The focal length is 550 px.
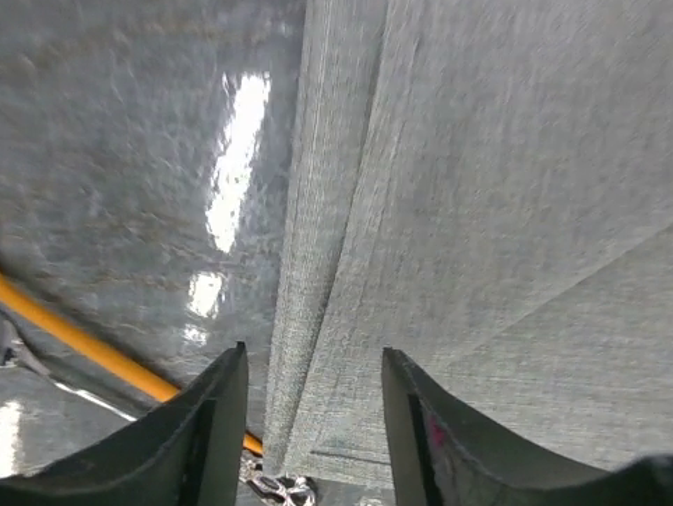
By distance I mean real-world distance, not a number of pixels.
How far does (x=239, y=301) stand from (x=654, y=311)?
14.5 centimetres

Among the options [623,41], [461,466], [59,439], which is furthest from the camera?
[59,439]

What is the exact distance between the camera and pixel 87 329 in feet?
0.715

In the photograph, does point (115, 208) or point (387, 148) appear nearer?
point (387, 148)

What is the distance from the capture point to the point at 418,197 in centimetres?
18.5

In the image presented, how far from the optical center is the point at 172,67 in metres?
0.188

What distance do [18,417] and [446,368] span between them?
0.187 metres

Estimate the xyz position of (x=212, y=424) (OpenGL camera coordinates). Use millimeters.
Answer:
(-23, -31, -98)

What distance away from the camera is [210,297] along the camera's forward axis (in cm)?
20.7

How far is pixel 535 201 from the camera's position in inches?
7.15

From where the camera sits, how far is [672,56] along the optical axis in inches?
6.60

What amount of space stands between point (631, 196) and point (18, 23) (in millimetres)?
216

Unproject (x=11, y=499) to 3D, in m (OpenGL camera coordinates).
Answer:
(-0.025, -0.019, -0.040)

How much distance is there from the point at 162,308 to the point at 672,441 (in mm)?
196

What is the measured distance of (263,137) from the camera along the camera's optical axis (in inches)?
7.47

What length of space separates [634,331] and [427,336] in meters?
0.070

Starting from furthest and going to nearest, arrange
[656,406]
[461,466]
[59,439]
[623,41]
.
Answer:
1. [59,439]
2. [656,406]
3. [623,41]
4. [461,466]

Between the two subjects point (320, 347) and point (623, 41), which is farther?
point (320, 347)

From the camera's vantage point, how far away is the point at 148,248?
0.674ft

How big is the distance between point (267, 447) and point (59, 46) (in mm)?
167

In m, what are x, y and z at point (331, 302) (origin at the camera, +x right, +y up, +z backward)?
(-0.002, -0.018, -0.198)

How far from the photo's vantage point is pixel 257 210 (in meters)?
0.196

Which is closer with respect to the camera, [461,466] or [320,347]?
[461,466]
